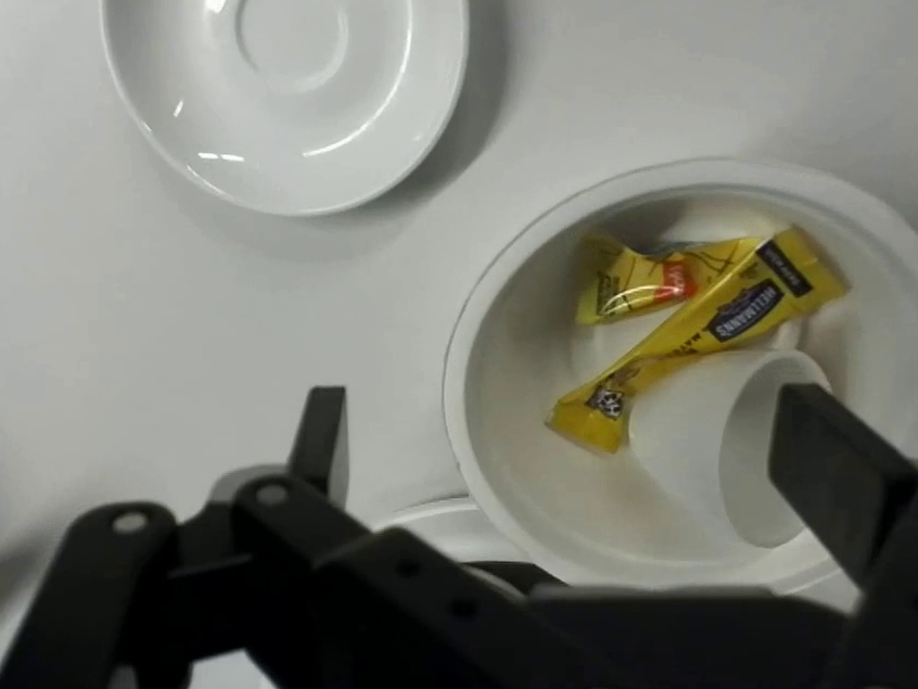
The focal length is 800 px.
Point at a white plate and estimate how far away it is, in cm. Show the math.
Location: (287, 20)
Endpoints: (111, 66), (463, 66)
Apparent size = 463 - 111 = 352 px
Actual size: about 11.9 cm
Distance from the camera = focal length * actual size / apparent size = 800 * 11.9 / 352 = 27.0 cm
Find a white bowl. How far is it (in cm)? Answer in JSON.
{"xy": [576, 506], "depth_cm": 29.1}
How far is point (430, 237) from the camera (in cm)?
29.1
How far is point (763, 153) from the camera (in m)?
0.263
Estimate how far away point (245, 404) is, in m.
0.332
